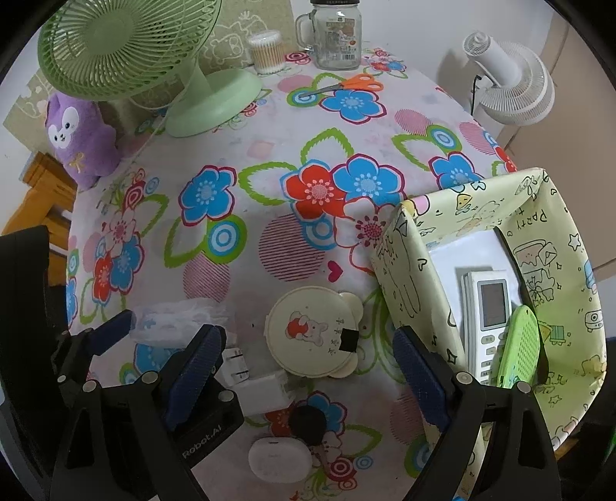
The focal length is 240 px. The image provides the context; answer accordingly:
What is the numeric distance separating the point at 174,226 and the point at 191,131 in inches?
6.28

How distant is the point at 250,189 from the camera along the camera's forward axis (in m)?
0.237

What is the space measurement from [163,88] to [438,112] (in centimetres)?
48.3

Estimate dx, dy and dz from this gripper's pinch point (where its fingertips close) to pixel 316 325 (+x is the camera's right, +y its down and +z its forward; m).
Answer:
(0.007, 0.012, 0.054)

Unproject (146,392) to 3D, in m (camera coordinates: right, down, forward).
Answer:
(-0.055, 0.044, 0.059)

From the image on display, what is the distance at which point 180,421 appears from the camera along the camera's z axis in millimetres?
63

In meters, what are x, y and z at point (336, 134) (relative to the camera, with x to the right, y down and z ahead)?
(0.035, -0.151, 0.247)

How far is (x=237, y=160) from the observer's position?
9.96 inches

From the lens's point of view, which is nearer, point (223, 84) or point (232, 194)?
point (232, 194)

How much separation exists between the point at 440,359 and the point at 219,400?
0.096m

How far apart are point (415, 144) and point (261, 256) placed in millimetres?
217

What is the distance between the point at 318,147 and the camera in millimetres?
244

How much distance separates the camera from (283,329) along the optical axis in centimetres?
18.6

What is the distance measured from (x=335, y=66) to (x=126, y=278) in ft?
1.437

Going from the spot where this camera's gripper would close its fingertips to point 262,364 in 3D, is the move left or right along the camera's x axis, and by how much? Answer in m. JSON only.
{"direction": "left", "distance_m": 0.038}

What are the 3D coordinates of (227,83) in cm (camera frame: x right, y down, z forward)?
(-12.5, -28.7, 28.2)

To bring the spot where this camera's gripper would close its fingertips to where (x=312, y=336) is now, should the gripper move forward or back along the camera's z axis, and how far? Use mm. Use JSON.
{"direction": "forward", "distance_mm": 52}

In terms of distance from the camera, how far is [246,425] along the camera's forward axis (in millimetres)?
172

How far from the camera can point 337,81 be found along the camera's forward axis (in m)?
0.283

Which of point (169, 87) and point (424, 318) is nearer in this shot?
point (424, 318)

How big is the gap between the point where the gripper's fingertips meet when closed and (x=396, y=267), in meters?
0.062

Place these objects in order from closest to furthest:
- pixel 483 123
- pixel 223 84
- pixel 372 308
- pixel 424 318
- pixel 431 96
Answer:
pixel 424 318
pixel 372 308
pixel 431 96
pixel 223 84
pixel 483 123

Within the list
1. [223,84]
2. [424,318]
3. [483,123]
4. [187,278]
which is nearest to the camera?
[424,318]

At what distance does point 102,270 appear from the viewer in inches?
9.43

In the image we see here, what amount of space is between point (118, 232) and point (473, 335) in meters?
0.420

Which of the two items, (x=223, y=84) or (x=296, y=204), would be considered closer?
(x=296, y=204)

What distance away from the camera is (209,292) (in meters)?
0.211
